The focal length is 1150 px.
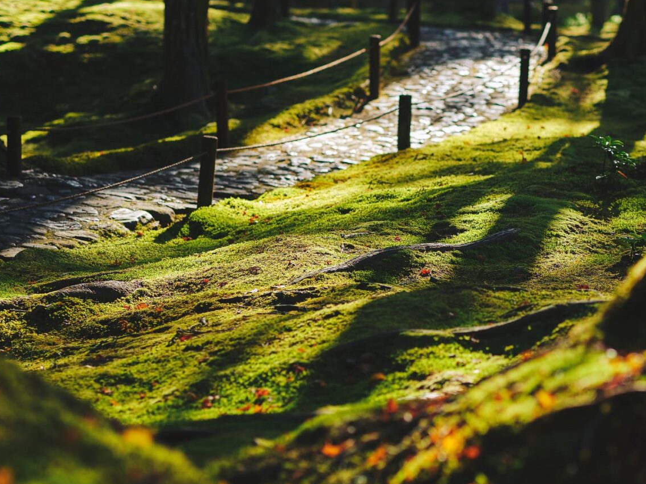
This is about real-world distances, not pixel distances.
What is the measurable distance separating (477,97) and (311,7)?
509 inches

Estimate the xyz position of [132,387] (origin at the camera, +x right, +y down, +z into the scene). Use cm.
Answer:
(-132, 103, 828)

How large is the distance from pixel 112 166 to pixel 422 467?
12156 millimetres

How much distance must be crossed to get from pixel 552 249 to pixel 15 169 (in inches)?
296

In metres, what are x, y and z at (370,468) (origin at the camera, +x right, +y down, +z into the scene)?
(0.22, 1.06, 5.36)

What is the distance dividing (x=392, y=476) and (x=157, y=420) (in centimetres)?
264

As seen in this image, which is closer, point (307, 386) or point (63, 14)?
point (307, 386)

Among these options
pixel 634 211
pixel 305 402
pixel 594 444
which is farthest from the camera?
pixel 634 211

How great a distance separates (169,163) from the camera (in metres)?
17.1

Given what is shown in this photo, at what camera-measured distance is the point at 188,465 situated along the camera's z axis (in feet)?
13.4

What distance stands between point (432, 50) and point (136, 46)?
6.01 m

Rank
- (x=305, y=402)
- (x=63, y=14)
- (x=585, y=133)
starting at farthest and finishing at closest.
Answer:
(x=63, y=14) → (x=585, y=133) → (x=305, y=402)

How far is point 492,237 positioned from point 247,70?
13.1 meters

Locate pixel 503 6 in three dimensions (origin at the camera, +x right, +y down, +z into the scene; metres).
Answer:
(5.02, -6.52, 31.97)

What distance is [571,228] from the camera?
1063 centimetres

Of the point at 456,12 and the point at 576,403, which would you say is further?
the point at 456,12

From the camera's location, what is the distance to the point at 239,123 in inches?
754

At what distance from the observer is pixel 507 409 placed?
4888mm

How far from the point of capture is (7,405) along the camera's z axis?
155 inches

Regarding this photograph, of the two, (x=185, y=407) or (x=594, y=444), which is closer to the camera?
(x=594, y=444)

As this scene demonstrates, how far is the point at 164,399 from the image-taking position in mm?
7897

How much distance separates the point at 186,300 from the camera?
10.0 meters

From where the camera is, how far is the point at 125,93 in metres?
22.1
